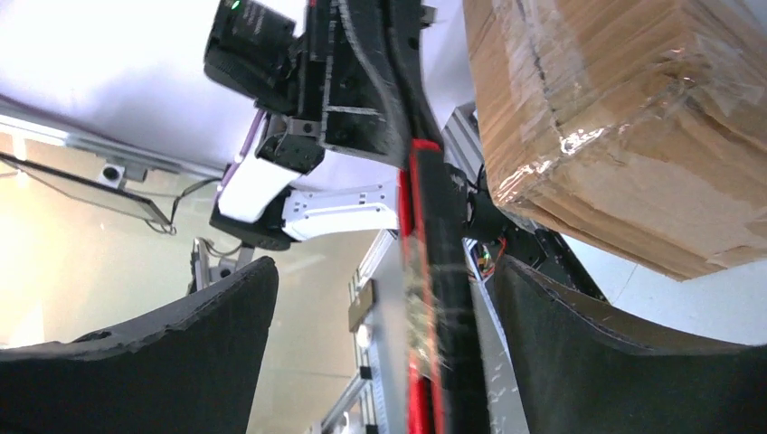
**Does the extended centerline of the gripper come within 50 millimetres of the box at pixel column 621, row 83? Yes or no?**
no

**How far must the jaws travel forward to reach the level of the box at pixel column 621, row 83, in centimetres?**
roughly 8.6 centimetres

